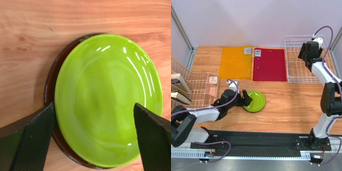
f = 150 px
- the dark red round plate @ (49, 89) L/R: left
